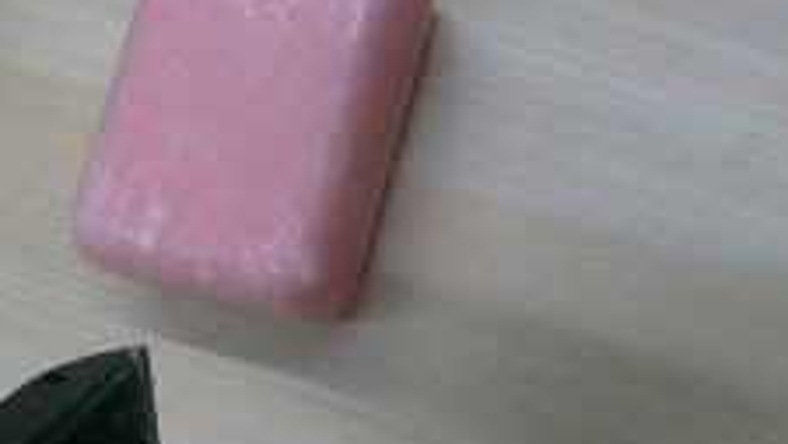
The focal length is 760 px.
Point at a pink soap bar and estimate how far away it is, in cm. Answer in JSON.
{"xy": [229, 194], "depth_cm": 13.7}
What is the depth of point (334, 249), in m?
0.139
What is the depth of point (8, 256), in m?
0.177
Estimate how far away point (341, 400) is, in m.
0.160
